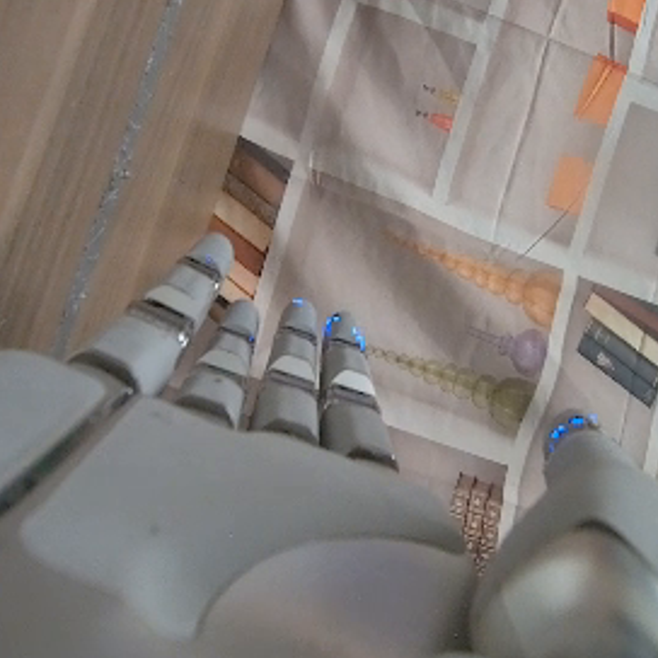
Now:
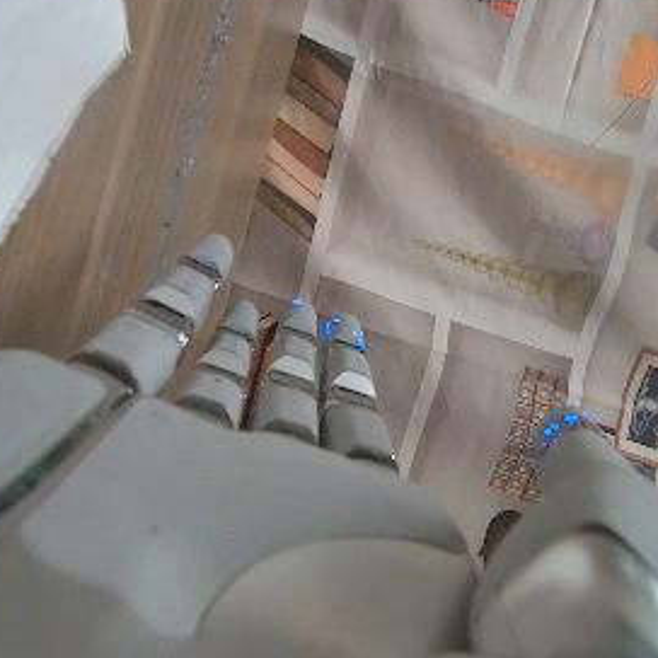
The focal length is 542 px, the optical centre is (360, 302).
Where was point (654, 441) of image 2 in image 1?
hidden
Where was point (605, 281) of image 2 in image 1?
[538, 389]
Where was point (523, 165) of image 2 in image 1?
[458, 272]
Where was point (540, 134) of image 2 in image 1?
[474, 242]
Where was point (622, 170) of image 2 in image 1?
[553, 280]
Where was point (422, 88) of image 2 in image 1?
[359, 193]
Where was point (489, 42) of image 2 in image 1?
[426, 153]
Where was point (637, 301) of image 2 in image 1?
[570, 408]
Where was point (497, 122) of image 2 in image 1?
[432, 229]
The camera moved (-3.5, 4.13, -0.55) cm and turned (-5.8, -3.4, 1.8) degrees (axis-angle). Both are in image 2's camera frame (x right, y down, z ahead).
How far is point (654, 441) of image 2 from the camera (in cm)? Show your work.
Match in image 1: hidden, so can't triangulate
Depth ≈ 60.4 cm
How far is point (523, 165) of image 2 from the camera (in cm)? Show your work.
Match in image 1: (458, 272)
Lens distortion: small, but non-square pixels can throw off triangulation
Depth ≈ 55.8 cm
